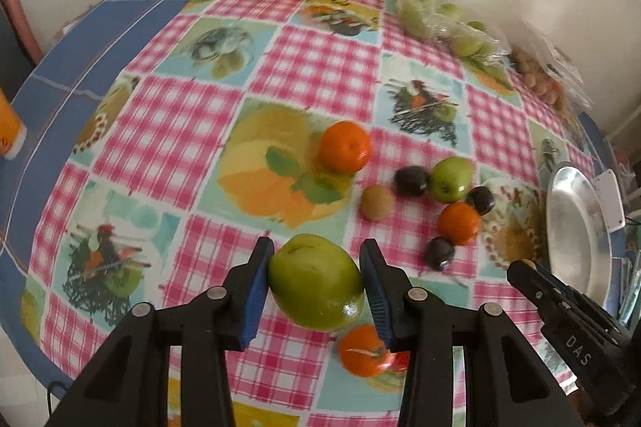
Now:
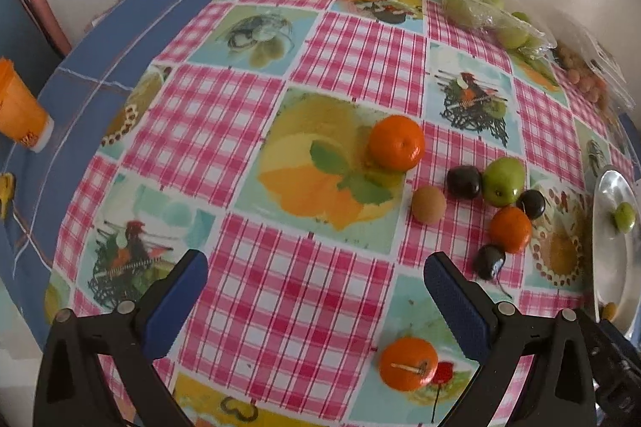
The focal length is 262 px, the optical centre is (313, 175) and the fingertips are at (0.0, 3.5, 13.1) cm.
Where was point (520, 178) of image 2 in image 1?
[467, 176]
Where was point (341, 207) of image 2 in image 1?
[295, 207]
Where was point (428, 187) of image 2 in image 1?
[376, 186]
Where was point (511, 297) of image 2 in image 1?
[465, 287]
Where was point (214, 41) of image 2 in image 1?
[179, 52]
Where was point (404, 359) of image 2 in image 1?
[361, 345]
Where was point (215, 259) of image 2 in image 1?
[180, 258]
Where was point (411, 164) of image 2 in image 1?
[358, 166]
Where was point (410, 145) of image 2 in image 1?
[357, 149]
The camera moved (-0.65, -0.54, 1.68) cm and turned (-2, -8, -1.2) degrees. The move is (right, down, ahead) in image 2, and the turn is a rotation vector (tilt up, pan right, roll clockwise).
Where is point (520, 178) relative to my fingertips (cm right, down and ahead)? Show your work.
In image 1: (467, 176)
Lens distortion: too large to triangulate
Depth ≈ 15.6 cm
Right of the camera ≈ 16.0 cm
Down from the camera ≈ 0.2 cm
Offset = (right, down, depth) − fingertips = (16.0, 0.2, 15.6) − (0.0, 3.5, 13.1) = (16.0, -3.3, 2.5) cm
If I closed now, would that point be between the fingertips? no
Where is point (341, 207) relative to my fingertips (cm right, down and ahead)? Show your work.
In image 1: (295, 207)
Lens distortion: too large to triangulate
Depth ≈ 18.2 cm
Right of the camera = (x − centre x) × depth ÷ focal length = (341 − 313) × 18.2 ÷ 262 = 1.9 cm
Down from the camera = (y − centre y) × depth ÷ focal length = (207 − 175) × 18.2 ÷ 262 = 2.2 cm
Offset = (right, down, depth) − fingertips = (1.9, 2.2, 18.2) − (0.0, 3.5, 13.1) = (1.9, -1.3, 5.1) cm
If I closed now, would that point be between the fingertips? no
